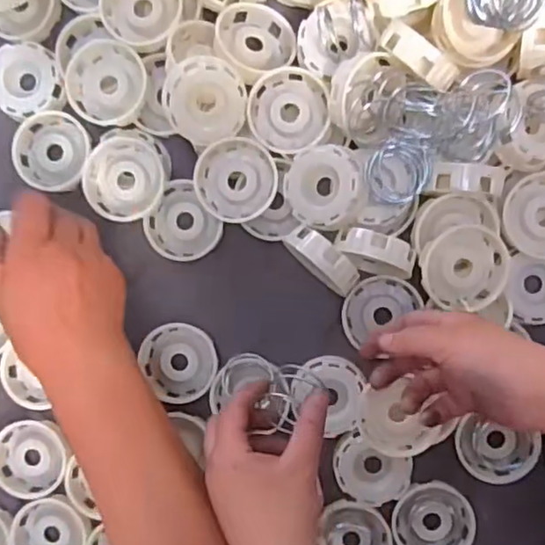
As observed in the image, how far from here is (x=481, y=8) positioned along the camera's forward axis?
0.424 metres

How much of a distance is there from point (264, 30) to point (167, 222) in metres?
0.167

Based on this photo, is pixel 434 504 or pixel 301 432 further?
pixel 434 504

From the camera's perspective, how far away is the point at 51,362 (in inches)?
15.51

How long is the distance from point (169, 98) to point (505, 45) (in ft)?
0.795

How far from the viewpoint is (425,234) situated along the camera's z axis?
0.455 meters

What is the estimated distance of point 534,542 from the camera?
0.472 m

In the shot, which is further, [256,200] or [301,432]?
[256,200]

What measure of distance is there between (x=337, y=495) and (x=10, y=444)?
0.890ft

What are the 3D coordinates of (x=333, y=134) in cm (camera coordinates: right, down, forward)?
(4.7, -10.3, 48.4)

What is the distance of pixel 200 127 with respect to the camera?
0.473 m

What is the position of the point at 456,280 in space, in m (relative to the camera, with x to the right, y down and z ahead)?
(0.131, 0.007, 0.446)

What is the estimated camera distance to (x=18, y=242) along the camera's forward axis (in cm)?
39.0

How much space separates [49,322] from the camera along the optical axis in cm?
39.3

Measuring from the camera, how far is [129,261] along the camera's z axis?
19.94 inches

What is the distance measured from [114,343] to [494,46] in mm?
336

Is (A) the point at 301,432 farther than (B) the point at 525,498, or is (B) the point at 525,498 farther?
(B) the point at 525,498

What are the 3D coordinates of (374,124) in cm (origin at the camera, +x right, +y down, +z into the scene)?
(7.4, -10.5, 46.0)

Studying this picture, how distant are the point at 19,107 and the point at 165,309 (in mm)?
195

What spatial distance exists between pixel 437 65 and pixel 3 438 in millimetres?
437

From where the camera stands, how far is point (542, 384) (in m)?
0.328
